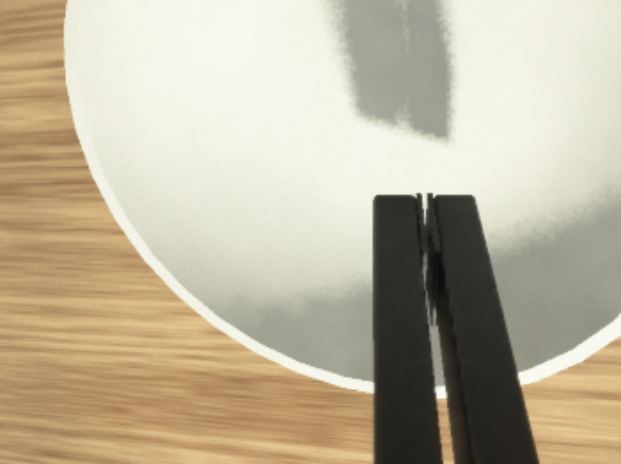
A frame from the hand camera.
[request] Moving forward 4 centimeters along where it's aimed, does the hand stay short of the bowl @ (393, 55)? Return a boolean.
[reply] False
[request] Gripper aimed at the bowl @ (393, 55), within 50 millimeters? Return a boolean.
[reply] True
